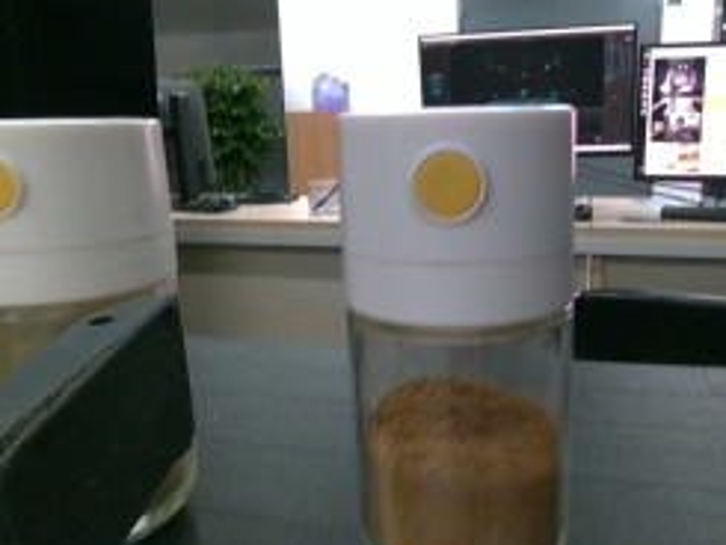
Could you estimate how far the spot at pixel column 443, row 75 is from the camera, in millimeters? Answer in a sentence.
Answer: The z-distance from the camera to the spot at pixel column 443, row 75 is 1816 millimeters.
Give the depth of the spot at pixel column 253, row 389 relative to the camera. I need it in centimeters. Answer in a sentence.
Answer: Measured from the camera, the spot at pixel column 253, row 389 is 32.7 centimeters away.
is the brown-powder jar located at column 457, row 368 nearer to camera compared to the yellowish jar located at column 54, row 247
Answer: yes
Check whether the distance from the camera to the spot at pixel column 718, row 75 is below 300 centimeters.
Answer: yes
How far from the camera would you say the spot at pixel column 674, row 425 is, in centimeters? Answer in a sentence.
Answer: Measured from the camera, the spot at pixel column 674, row 425 is 25.5 centimeters away.
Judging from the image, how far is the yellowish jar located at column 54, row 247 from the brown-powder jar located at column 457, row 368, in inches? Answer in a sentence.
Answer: The 3D distance between the yellowish jar located at column 54, row 247 and the brown-powder jar located at column 457, row 368 comes to 4.3 inches.
